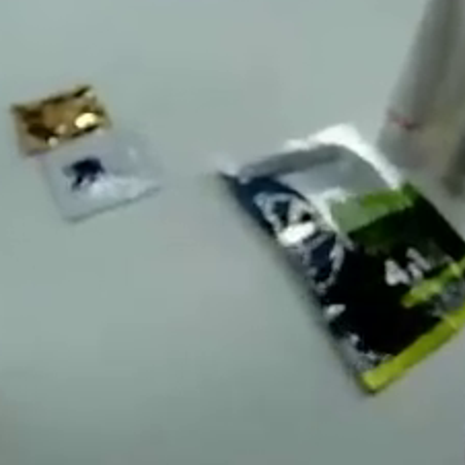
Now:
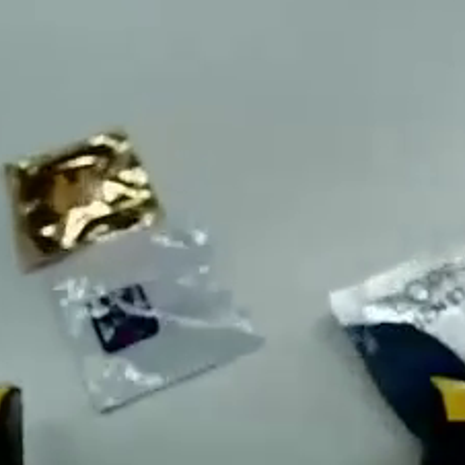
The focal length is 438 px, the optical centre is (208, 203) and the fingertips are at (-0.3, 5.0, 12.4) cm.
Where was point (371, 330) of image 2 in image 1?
[243, 180]
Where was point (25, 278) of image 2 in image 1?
[22, 161]
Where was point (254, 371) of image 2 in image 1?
[166, 198]
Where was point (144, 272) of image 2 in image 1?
[100, 152]
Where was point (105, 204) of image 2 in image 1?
[76, 122]
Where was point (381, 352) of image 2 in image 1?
[248, 194]
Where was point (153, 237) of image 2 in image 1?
[105, 137]
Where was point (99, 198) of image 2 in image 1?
[73, 119]
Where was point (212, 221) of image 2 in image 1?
[145, 127]
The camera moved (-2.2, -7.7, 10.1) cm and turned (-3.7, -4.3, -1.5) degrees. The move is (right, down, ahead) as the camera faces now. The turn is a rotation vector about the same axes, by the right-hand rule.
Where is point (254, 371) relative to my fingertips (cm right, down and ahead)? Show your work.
Same point in image 1: (166, 198)
Lens distortion: large, but it has little effect on this depth
With the camera's turn undone = (166, 198) rotated by (3.7, 4.3, 1.5) degrees = (199, 169)
Parallax in y = 169 − 371 = -202 px
Pixels from centre = 169 − 203 = -34 px
Depth = (focal length × move down − pixels from centre × move ahead) ÷ parallax = (438 × (-7.7) − (-34) × 10.1) ÷ (-202) = (-3372.6 − (-343.4)) ÷ (-202) = -3029.2 ÷ (-202) = 15.0 cm
Right of the camera ≈ 1.7 cm
Down from the camera ≈ 6.1 cm
From the fingertips = (right, down, depth) − fingertips = (1.7, 6.1, 15.0) − (-0.3, 5.0, 12.4) = (2.0, 1.1, 2.6) cm
Between the fingers? no
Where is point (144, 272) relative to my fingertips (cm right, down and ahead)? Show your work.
Same point in image 1: (100, 152)
Lens distortion: small
With the camera's turn undone = (100, 152) rotated by (3.7, 4.3, 1.5) degrees = (135, 122)
Parallax in y = 122 − 272 = -150 px
Pixels from centre = 122 − 203 = -81 px
Depth = (focal length × move down − pixels from centre × move ahead) ÷ parallax = (438 × (-7.7) − (-81) × 10.1) ÷ (-150) = (-3372.6 − (-818.1)) ÷ (-150) = -2554.5 ÷ (-150) = 17.0 cm
Right of the camera = (x − centre x) × depth ÷ focal length = (144 − 208) × 17.0 ÷ 438 = -2.5 cm
Down from the camera = (y − centre y) × depth ÷ focal length = (272 − 203) × 17.0 ÷ 438 = 2.7 cm
From the fingertips = (right, down, depth) − fingertips = (-2.5, 2.7, 17.0) − (-0.3, 5.0, 12.4) = (-2.2, -2.3, 4.6) cm
Between the fingers? no
